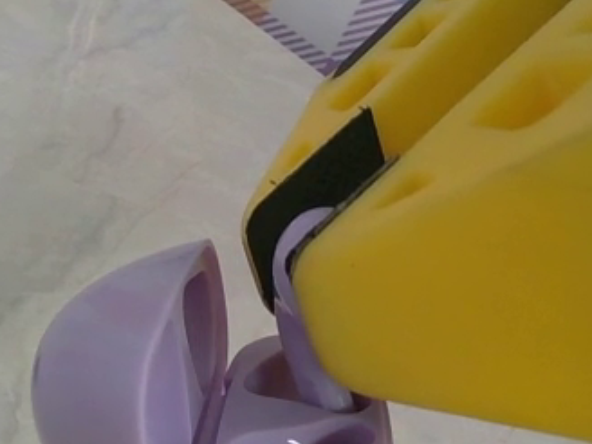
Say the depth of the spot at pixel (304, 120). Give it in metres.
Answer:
0.103
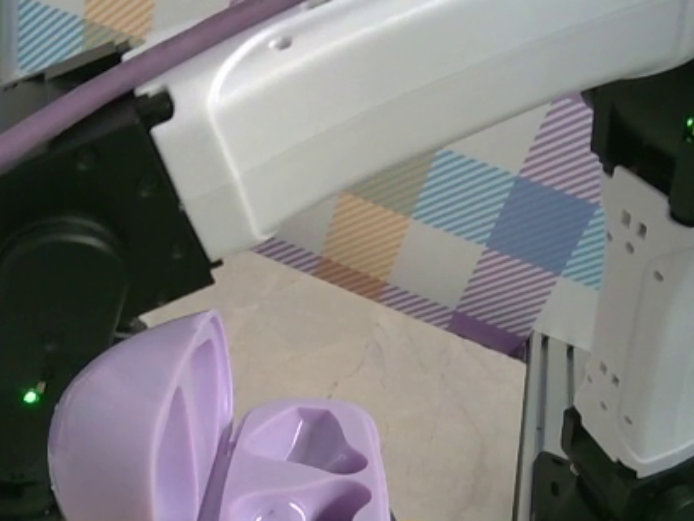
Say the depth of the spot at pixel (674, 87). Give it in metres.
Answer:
0.259
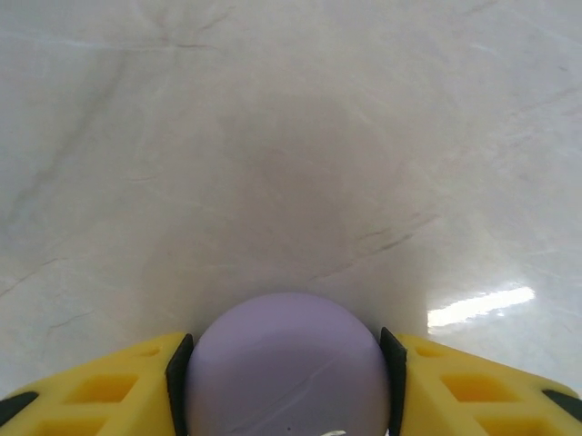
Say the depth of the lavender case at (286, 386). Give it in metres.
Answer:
0.070
